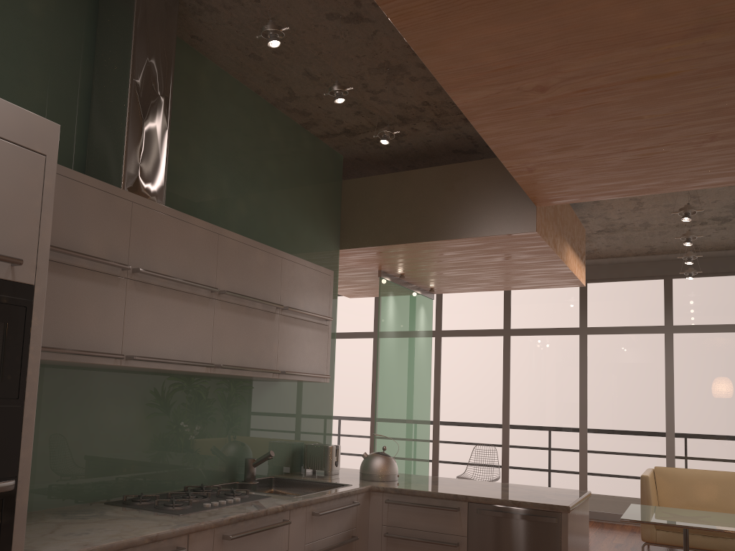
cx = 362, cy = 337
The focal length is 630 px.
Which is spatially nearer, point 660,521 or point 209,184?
point 209,184

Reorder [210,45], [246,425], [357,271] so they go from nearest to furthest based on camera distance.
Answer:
[210,45], [246,425], [357,271]

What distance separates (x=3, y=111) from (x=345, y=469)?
3.48 m

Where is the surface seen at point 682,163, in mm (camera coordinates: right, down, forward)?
(1779, -962, 3519)

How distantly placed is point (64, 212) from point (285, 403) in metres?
2.25

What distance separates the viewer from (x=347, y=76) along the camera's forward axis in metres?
3.89

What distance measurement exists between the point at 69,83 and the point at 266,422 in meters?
2.27

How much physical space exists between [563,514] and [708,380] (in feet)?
17.3

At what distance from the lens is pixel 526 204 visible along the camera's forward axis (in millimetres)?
4408

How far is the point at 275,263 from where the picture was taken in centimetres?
365

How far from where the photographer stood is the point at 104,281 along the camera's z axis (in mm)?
2592

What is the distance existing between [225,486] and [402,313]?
2961mm

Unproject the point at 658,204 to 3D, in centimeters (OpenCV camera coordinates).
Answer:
(283, -127, 607)

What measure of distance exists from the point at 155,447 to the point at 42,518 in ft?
2.61

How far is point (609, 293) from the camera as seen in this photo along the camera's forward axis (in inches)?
326

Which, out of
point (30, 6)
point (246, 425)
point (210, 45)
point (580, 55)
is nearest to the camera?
point (580, 55)

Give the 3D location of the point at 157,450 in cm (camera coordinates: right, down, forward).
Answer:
(-108, 60, 334)

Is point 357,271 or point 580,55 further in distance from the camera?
point 357,271

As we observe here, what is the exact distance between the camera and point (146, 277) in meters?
2.79

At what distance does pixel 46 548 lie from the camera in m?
2.09

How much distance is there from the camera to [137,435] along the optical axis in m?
3.22

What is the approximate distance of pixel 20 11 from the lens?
8.85 feet

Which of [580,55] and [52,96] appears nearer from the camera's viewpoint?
[580,55]
